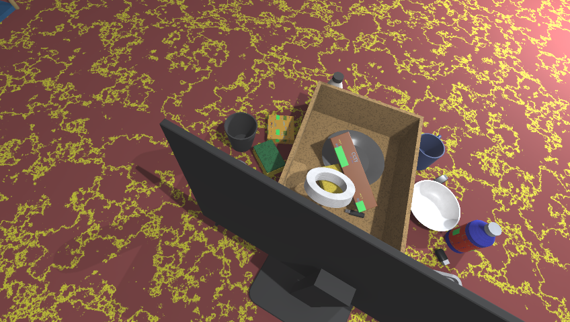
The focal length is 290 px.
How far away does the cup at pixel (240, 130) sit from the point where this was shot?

80.5 cm

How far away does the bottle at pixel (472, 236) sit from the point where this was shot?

66.0 cm

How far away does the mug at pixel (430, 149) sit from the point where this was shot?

83.9 cm

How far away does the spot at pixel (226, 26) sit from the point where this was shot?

102.0 cm

